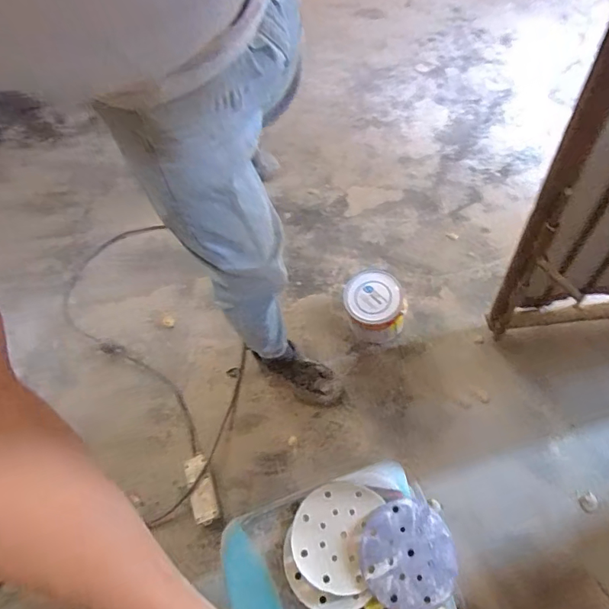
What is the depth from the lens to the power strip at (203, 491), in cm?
112.5
